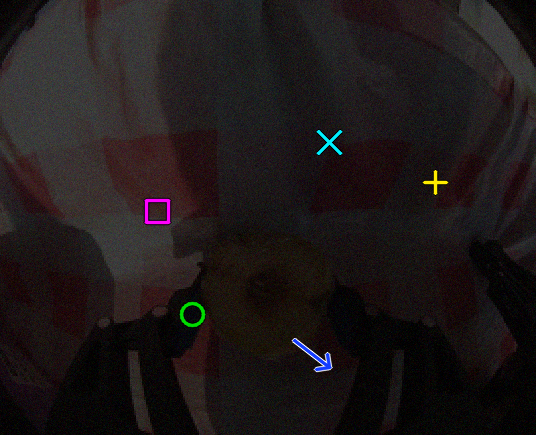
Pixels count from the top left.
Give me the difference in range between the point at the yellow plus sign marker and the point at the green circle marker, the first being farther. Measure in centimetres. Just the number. 3.0
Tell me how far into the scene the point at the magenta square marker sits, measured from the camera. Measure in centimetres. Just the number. 10.7
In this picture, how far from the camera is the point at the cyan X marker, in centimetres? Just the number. 8.7
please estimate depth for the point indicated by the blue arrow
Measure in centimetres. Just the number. 9.8
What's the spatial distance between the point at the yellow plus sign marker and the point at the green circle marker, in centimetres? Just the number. 17.6
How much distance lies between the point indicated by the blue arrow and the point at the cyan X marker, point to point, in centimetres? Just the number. 12.6
